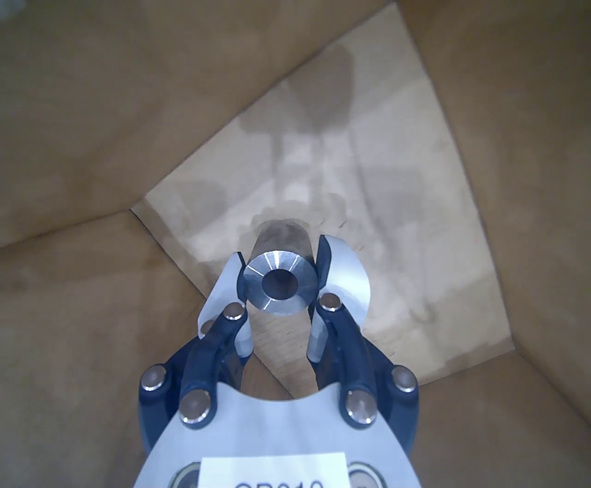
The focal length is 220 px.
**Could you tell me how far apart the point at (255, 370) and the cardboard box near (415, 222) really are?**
roughly 188 millimetres

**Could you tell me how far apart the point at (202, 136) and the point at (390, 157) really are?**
roughly 126 millimetres

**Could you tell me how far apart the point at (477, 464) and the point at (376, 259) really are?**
roughly 166 millimetres

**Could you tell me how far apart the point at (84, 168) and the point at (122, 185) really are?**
roughly 38 millimetres

